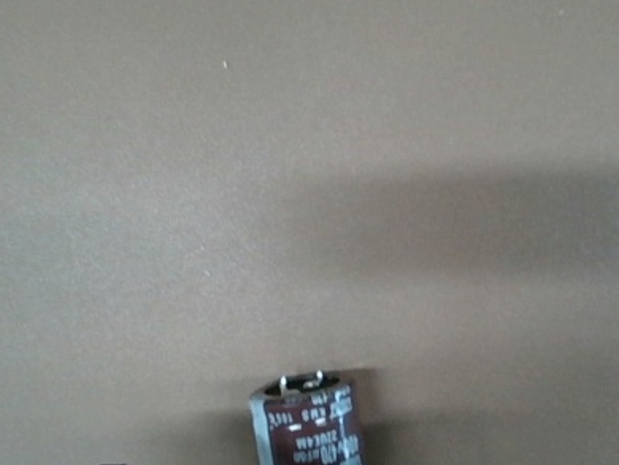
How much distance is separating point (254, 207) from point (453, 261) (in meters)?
0.061

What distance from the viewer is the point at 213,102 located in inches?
7.43

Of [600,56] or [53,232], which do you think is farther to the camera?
[53,232]

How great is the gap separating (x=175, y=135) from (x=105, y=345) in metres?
0.068

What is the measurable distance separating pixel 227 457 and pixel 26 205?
0.100 m

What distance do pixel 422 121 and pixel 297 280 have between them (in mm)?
60

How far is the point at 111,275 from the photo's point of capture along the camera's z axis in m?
0.193

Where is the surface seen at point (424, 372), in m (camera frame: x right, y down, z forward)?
(0.034, 0.042, 0.180)

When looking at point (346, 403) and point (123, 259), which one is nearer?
point (346, 403)

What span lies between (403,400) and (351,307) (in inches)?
1.27

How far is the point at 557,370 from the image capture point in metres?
0.174

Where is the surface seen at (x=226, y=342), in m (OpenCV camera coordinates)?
(-0.025, 0.034, 0.188)

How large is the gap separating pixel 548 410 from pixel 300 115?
11.4 centimetres

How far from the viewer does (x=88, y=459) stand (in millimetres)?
194

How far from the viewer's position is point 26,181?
197 millimetres

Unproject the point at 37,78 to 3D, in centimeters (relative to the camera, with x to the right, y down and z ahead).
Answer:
(-8.3, -4.7, 19.6)

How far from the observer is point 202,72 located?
7.45 inches

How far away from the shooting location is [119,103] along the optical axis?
0.193 m

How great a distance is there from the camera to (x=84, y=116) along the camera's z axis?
194mm

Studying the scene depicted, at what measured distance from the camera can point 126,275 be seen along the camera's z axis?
0.631 feet
